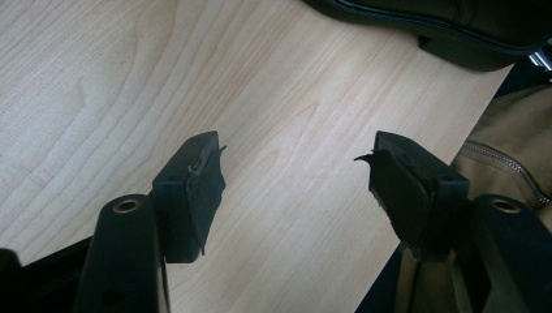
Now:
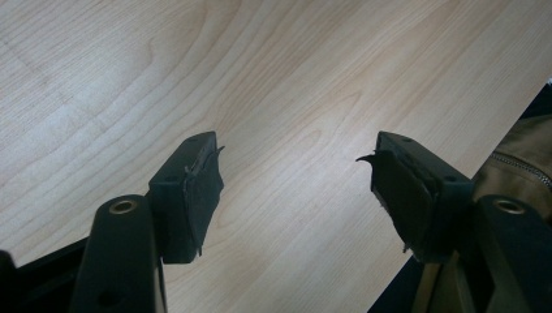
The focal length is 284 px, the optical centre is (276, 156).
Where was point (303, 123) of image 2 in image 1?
[258, 145]
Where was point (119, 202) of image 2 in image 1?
on the gripper
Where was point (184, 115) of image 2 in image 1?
[128, 156]
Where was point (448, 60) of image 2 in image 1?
[409, 55]
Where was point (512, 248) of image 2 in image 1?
on the gripper
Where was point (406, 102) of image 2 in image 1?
[367, 107]
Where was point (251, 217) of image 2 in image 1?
[214, 251]
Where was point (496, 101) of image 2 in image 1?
[463, 91]
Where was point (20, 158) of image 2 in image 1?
out of view
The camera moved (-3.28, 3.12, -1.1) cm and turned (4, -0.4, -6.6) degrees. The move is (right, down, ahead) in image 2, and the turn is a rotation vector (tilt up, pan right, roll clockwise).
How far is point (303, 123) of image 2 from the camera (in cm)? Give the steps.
Same point in image 1: (258, 145)
Lens distortion: small
With the camera's turn undone = (258, 145) rotated by (-4, 0.4, 6.6) degrees = (260, 163)
Disparity in x = 260 - 303 = -43 px
Pixels from centre = 260 - 276 = -16 px
Depth = (focal length · move right - pixels from centre · move ahead) / disparity = (284 · (-3.28) - (-16) · (-1.1)) / (-43) = (-931.52 - 17.6) / (-43) = -949.12 / (-43) = 22.1 cm
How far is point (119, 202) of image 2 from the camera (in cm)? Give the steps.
Same point in image 1: it moves with the camera, so can't triangulate
Depth ≈ 7.4 cm
